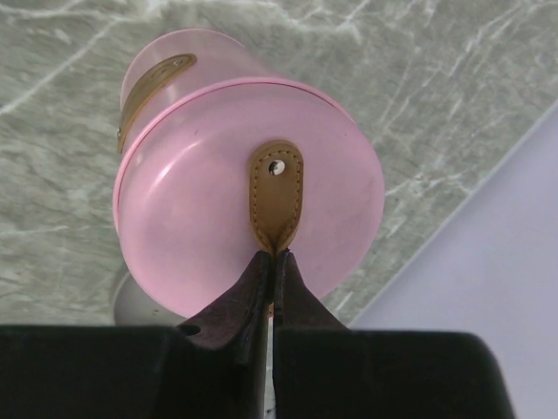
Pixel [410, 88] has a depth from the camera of 322 millimeters.
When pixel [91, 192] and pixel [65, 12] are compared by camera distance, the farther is pixel [91, 192].
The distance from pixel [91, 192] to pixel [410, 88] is 272 millimeters.
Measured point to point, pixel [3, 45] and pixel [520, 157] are 483 millimeters apart.
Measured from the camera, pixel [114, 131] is 259 millimeters away.
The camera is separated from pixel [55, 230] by 282 millimeters.
